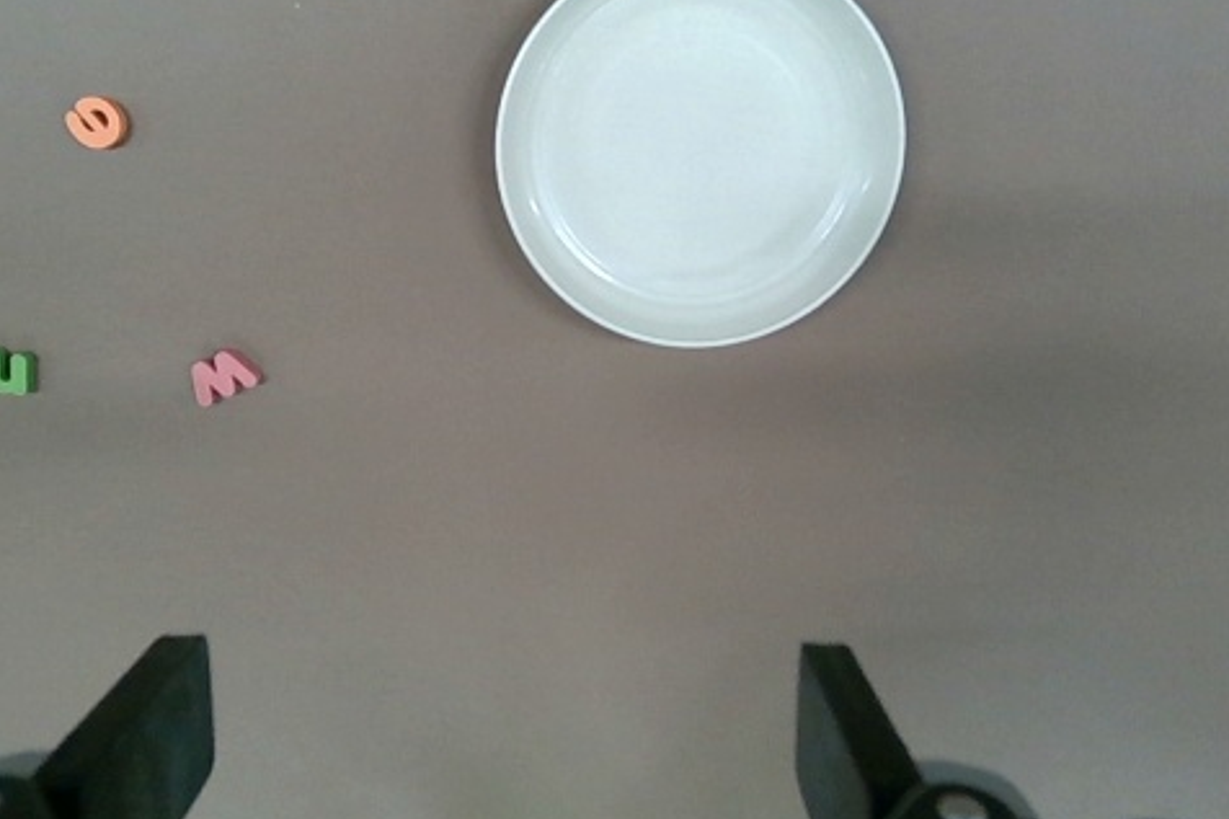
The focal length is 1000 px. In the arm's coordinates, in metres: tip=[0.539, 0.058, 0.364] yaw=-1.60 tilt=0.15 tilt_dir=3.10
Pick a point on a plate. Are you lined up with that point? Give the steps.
Plate: at (703, 140)
Spot straight below the gripper: (552, 238)
Offset right in the picture ≈ 0.076 m
Offset up in the picture ≈ 0.047 m
Picture right, in the arm's axes = (cos(yaw), sin(yaw)) = (cos(-1.60), sin(-1.60)) = (-0.029, -1.000)
Picture up, in the arm's axes = (-sin(yaw), cos(yaw)) = (1.000, -0.029)
Move = offset right × picture right + offset up × picture up = 0.076 × (-0.029, -1.000) + 0.047 × (1.000, -0.029) = (0.045, -0.077) m
Goal = tip + move = (0.539, 0.058) + (0.045, -0.077) = (0.584, -0.019) m
Distance to move = √(0.045² + (-0.077)²) = 0.089 m
Lined up (within 0.02 m)? 0.089 ≥ 0.02, so no
